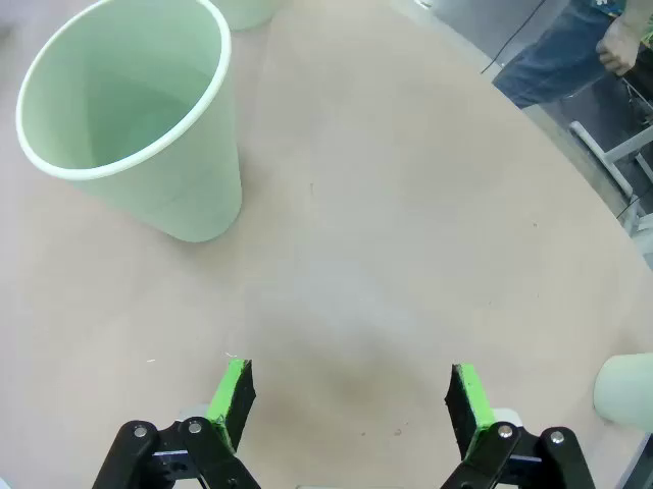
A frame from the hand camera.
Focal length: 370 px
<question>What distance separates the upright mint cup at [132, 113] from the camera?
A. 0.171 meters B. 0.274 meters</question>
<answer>A</answer>
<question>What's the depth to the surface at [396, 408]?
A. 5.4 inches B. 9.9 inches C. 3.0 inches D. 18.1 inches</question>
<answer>B</answer>
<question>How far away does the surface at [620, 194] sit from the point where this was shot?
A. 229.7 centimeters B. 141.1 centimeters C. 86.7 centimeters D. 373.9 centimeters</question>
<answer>B</answer>
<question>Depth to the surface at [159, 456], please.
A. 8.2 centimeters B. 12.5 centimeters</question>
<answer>A</answer>
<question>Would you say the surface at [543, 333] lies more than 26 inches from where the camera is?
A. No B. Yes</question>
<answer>A</answer>
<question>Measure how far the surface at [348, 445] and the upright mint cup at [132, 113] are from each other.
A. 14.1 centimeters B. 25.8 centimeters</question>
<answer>B</answer>
